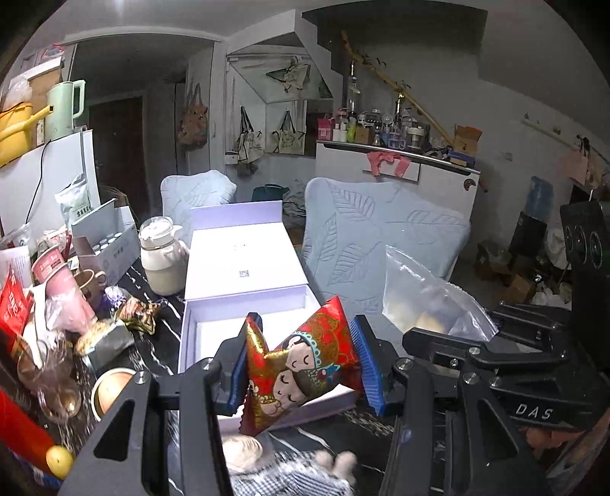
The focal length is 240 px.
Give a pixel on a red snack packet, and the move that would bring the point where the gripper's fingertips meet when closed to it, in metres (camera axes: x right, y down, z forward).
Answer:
(301, 366), offset (-0.001, 0.008, -0.045)

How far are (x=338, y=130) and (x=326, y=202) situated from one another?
1205 millimetres

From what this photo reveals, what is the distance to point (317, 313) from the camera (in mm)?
108

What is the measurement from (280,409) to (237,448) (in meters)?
0.191

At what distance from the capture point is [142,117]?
8.022ft

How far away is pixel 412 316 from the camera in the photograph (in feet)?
0.437

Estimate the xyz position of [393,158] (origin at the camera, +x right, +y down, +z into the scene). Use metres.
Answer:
(0.557, -0.621, 1.288)

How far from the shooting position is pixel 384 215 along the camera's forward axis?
1.885 feet

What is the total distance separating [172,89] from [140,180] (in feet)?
4.883

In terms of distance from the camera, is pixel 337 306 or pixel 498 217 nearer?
pixel 337 306

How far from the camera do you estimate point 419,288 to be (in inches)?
5.05

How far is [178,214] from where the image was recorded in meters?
0.718

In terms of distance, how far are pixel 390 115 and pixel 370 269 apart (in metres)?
1.572

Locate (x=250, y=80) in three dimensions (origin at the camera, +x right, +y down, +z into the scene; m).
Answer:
(-0.495, -1.644, 1.667)

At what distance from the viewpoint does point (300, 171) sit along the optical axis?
84.52 inches

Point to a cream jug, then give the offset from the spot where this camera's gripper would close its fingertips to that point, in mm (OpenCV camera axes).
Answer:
(164, 260), offset (-276, -31, 275)

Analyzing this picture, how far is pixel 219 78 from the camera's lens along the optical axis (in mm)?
1424

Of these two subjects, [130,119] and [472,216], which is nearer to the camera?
[472,216]

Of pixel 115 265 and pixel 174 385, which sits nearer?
pixel 174 385
